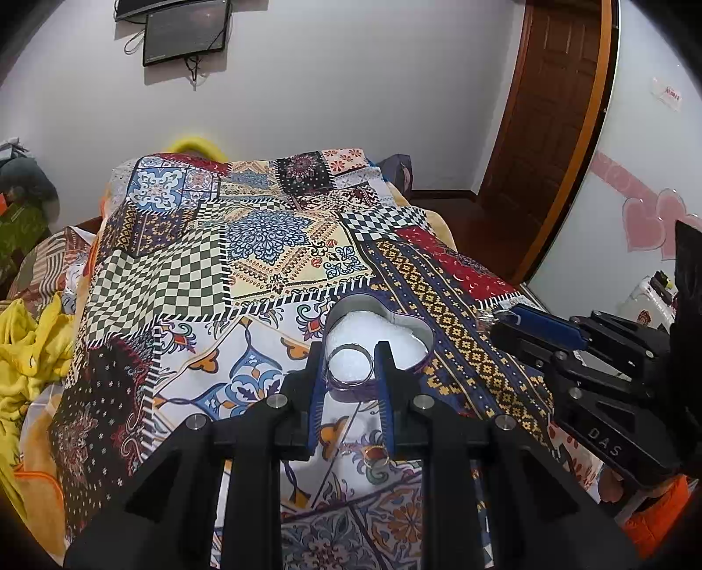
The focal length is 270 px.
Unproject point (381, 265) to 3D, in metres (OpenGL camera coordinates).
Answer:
(0.037, 0.022, -0.342)

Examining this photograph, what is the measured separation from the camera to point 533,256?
1.05 m

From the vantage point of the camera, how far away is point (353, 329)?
25.1cm

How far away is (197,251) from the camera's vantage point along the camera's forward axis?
1.024ft

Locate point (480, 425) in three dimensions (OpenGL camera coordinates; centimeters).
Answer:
(3.9, -4.3, -6.7)

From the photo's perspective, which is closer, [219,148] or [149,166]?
[149,166]

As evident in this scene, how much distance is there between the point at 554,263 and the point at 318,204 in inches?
41.91

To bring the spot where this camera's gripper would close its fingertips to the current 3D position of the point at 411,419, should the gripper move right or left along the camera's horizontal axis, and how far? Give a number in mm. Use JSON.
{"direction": "right", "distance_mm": 18}

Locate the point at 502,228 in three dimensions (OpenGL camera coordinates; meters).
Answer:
(1.160, 0.419, -1.837)

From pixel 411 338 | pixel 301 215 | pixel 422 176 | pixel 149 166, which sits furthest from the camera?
pixel 422 176

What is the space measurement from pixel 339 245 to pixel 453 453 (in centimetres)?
32.0

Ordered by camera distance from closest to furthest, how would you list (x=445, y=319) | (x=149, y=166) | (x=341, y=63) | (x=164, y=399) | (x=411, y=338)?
1. (x=164, y=399)
2. (x=411, y=338)
3. (x=445, y=319)
4. (x=149, y=166)
5. (x=341, y=63)

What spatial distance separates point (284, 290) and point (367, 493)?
22.0 centimetres

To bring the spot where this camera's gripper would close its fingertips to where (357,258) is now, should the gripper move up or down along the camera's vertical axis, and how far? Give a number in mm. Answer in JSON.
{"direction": "up", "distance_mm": 67}

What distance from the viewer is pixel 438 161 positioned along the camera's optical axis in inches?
69.16

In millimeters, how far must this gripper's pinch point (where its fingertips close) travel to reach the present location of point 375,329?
123

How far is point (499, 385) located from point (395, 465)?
12.5 centimetres

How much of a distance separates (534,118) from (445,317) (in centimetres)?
193.0

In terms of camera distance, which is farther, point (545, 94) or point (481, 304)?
point (545, 94)

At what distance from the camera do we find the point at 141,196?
412 millimetres

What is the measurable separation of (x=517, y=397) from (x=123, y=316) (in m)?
0.45

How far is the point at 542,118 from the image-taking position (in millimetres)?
1225

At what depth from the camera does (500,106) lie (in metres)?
1.51

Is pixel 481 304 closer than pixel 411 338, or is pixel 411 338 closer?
pixel 411 338

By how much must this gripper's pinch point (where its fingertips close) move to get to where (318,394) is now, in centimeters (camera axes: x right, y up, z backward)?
(-1.2, -0.5, 4.1)

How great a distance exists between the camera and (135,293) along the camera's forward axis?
0.28 meters

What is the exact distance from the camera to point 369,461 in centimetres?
17.5
